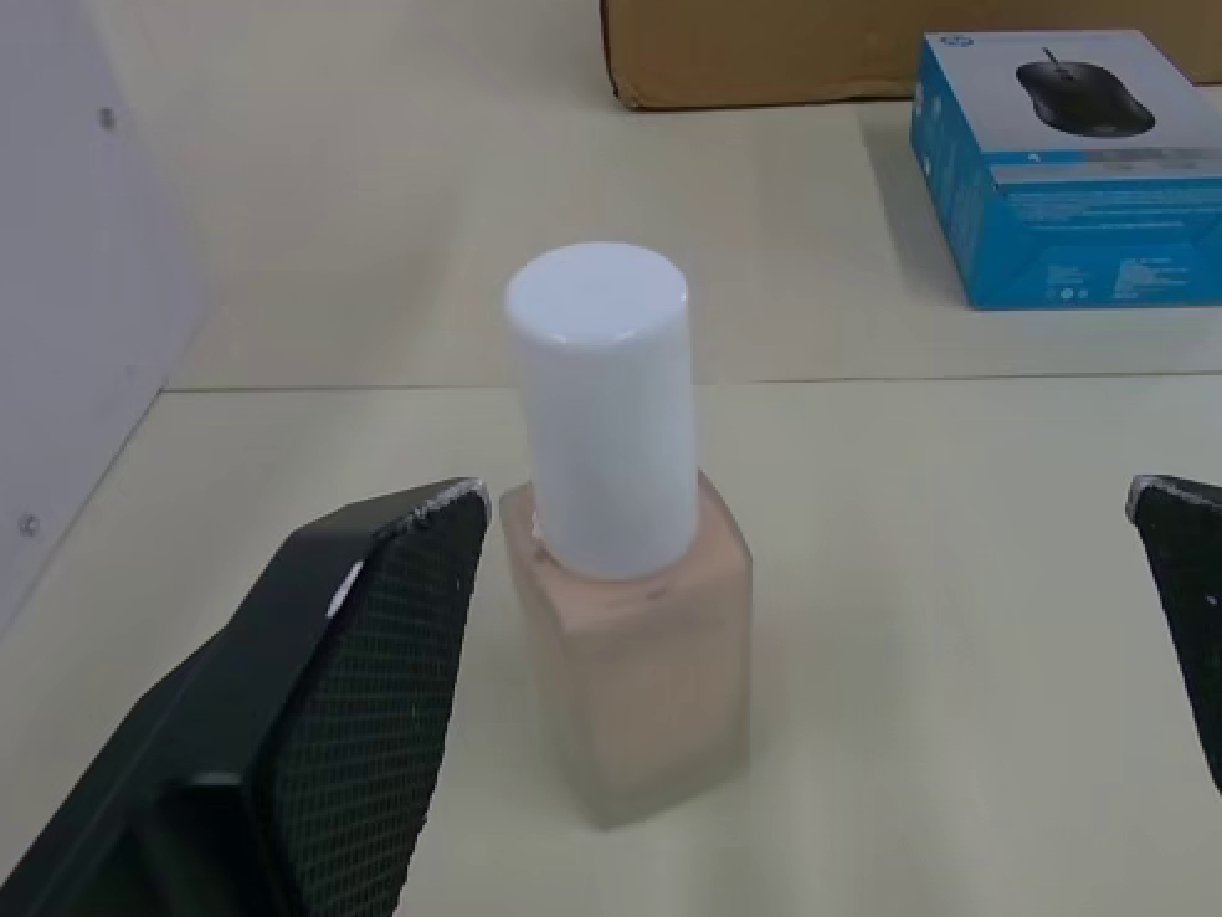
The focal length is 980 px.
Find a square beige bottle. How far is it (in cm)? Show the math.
Pixel: (629, 550)
Edges: (510, 554), (726, 505)
Size in the image = √((726 − 510)² + (554 − 505)²) = 221 px
True size ≈ 3.4 cm
Depth = focal length × true size / size in the image = 980 × 3.4 / 221 = 15.1 cm
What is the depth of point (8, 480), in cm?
21.5
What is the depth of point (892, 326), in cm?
29.5
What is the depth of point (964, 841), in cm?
17.5
